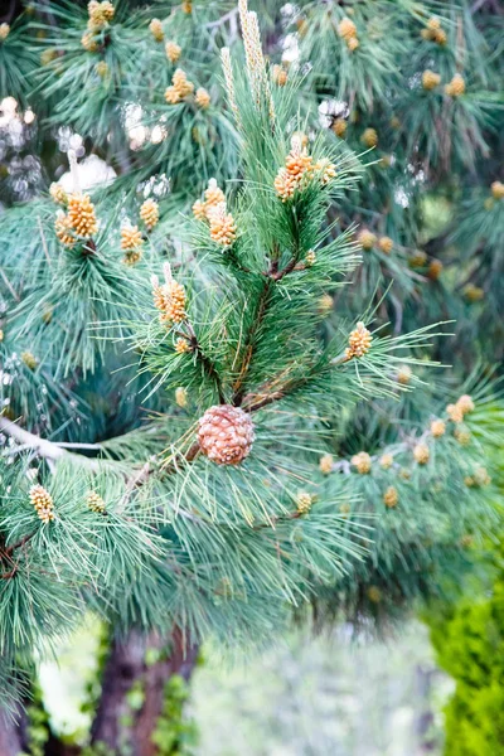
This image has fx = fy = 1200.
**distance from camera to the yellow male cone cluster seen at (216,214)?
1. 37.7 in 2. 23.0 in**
1

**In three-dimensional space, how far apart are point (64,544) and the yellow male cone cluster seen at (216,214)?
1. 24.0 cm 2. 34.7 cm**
2

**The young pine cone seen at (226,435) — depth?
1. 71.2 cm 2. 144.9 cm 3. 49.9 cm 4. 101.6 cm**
4

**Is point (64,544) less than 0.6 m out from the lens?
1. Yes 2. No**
2

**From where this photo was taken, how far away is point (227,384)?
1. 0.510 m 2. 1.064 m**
2

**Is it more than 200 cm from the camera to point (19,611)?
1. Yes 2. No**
2

